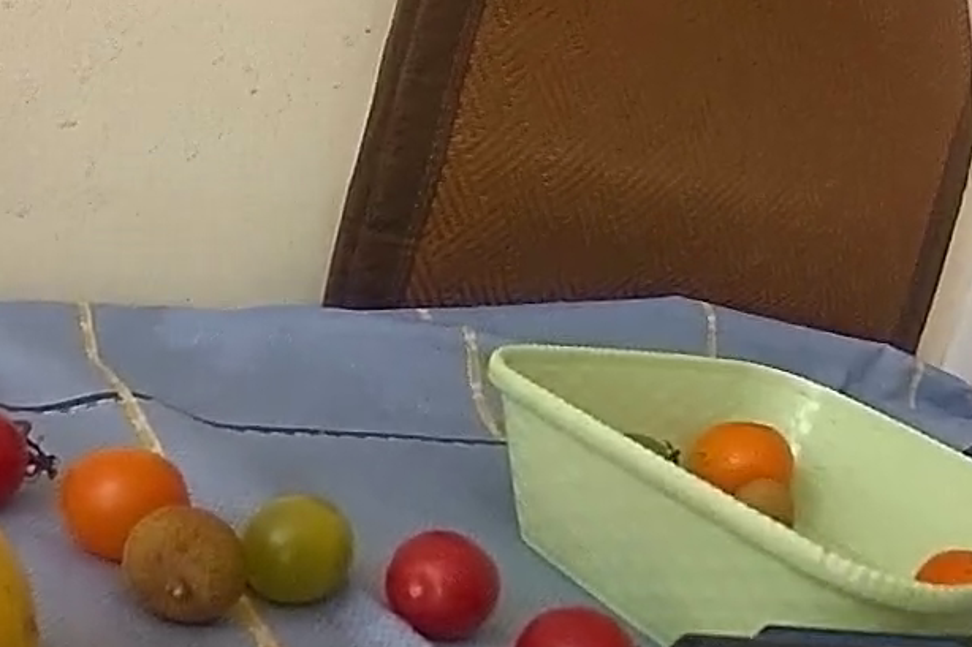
**Does the green fruit near [298, 544] measure less than 1 centimeter from side to side?**
nope

**What gripper opening do I need for the red tomato near [439, 581] in centimeters? Leave out the unit.**
2.9

**What's the distance to the green fruit near [298, 544] from the camera position in centimeters? Leave out the unit.**
29.4

**Tell me the distance between the green fruit near [298, 544] and the orange fruit near [103, 488]. Answer in centimeters. Leave out the unit.**
5.2

